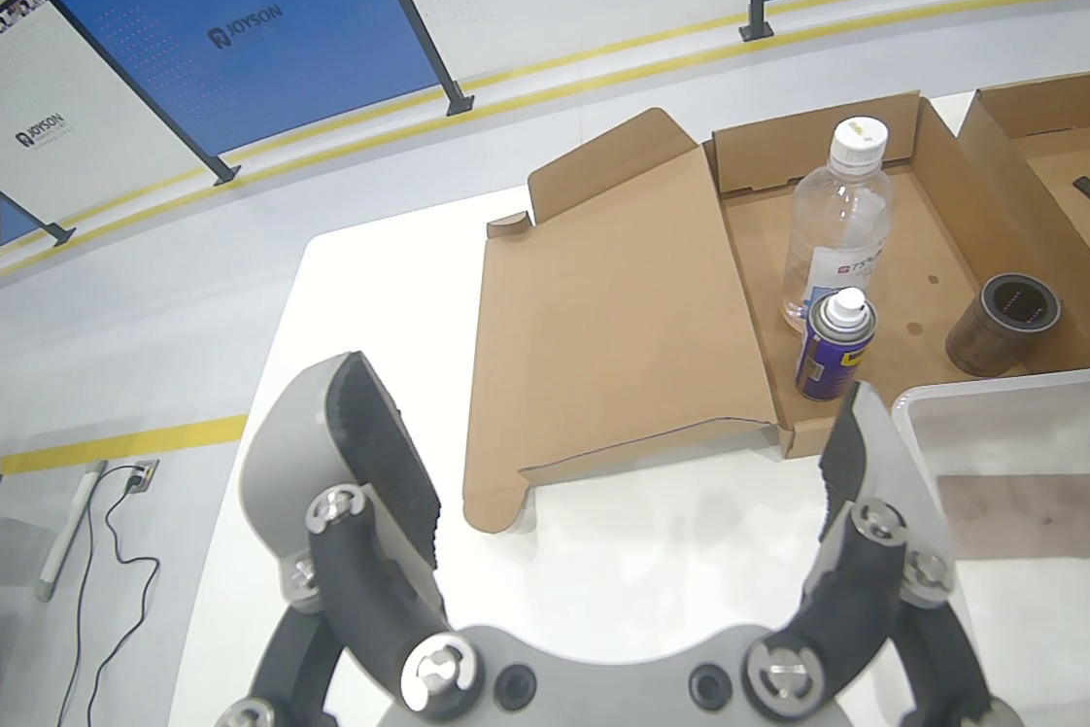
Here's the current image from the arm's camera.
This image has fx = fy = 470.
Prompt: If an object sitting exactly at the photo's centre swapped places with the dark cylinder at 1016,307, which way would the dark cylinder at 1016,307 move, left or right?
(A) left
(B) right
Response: A

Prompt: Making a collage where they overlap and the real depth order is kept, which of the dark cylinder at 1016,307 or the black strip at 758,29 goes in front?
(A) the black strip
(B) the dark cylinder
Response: B

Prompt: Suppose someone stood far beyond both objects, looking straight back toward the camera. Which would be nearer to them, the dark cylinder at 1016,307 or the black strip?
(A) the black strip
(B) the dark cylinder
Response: A

